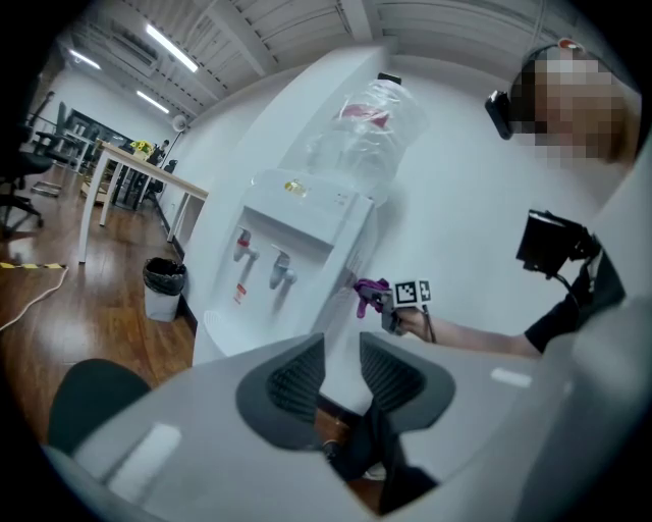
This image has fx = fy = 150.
How far back from the lens is the spot at pixel (340, 324) in m? Leave out the unit. -> 0.612
How far is the spot at pixel (388, 288) from me, looking through this camera in m? Leave out the unit. -> 0.432
I'd like the distance from the camera to the taps at (277, 268). Report lengths in m. Leave out the unit. -> 0.237
